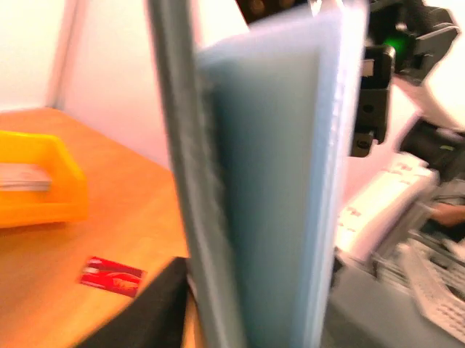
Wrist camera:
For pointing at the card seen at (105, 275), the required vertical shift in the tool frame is down.
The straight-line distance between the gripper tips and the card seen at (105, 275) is 38.0 cm.
